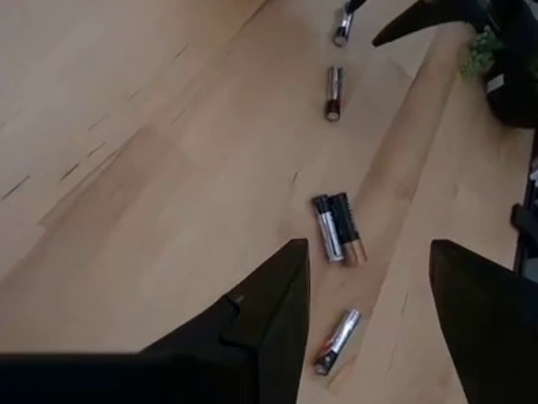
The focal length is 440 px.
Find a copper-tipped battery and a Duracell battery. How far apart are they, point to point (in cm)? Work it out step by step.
Copper-tipped battery: pixel (336, 71), depth ≈ 32.6 cm
Duracell battery: pixel (340, 205), depth ≈ 28.6 cm
Offset in the image plane ≈ 9.7 cm
Depth offset = 32.6 − 28.6 = 4.0 cm
Distance = √(offset in the image plane² + depth offset²) = √(9.7² + 4.0²) = 10.5 cm
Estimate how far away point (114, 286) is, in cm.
20.0
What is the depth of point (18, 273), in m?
0.178
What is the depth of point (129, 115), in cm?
22.4
